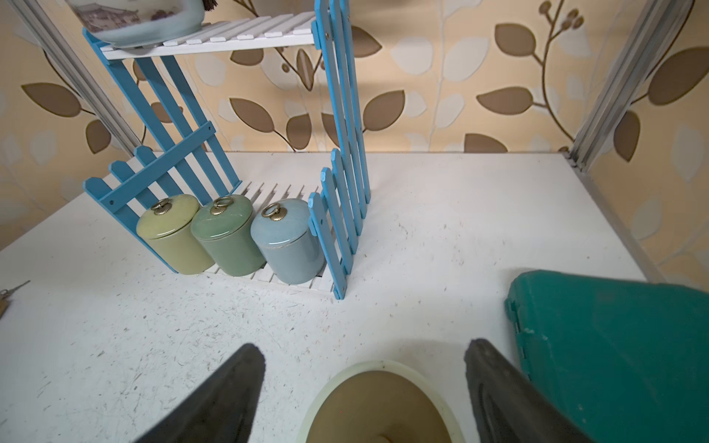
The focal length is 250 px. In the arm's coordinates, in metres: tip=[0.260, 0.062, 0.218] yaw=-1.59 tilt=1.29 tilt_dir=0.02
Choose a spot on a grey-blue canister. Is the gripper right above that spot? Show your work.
Grey-blue canister: at (289, 246)
Spot straight below the gripper: (379, 422)
Error right in the picture ≈ -0.101 m
Error up in the picture ≈ 0.159 m
Picture right, in the arm's axes = (cos(yaw), sin(yaw)) = (cos(-1.59), sin(-1.59)) = (-0.019, -1.000)
Picture up, in the arm's axes = (-sin(yaw), cos(yaw)) = (1.000, -0.019)
Move = error right × picture right + error up × picture up = -0.101 × (-0.019, -1.000) + 0.159 × (1.000, -0.019) = (0.161, 0.098) m
New position = tip + move = (0.260, 0.062) + (0.161, 0.098) = (0.421, 0.160) m
Length of the move = √(0.161² + 0.098²) = 0.188 m
Lined up (within 0.02 m)? 0.188 ≥ 0.02, so no
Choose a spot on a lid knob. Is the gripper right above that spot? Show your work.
Lid knob: at (274, 211)
Spot straight below the gripper: (379, 422)
Error right in the picture ≈ -0.119 m
Error up in the picture ≈ 0.192 m
Picture right, in the arm's axes = (cos(yaw), sin(yaw)) = (cos(-1.59), sin(-1.59)) = (-0.019, -1.000)
Picture up, in the arm's axes = (-sin(yaw), cos(yaw)) = (1.000, -0.019)
Move = error right × picture right + error up × picture up = -0.119 × (-0.019, -1.000) + 0.192 × (1.000, -0.019) = (0.194, 0.115) m
New position = tip + move = (0.260, 0.062) + (0.194, 0.115) = (0.454, 0.177) m
Length of the move = √(0.194² + 0.115²) = 0.226 m
Lined up (within 0.02 m)? 0.226 ≥ 0.02, so no
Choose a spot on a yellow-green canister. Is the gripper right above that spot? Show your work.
Yellow-green canister: at (166, 220)
Spot straight below the gripper: (379, 422)
Error right in the picture ≈ -0.273 m
Error up in the picture ≈ 0.200 m
Picture right, in the arm's axes = (cos(yaw), sin(yaw)) = (cos(-1.59), sin(-1.59)) = (-0.019, -1.000)
Picture up, in the arm's axes = (-sin(yaw), cos(yaw)) = (1.000, -0.019)
Move = error right × picture right + error up × picture up = -0.273 × (-0.019, -1.000) + 0.200 × (1.000, -0.019) = (0.205, 0.269) m
New position = tip + move = (0.260, 0.062) + (0.205, 0.269) = (0.465, 0.331) m
Length of the move = √(0.205² + 0.269²) = 0.338 m
Lined up (within 0.02 m)? 0.338 ≥ 0.02, so no
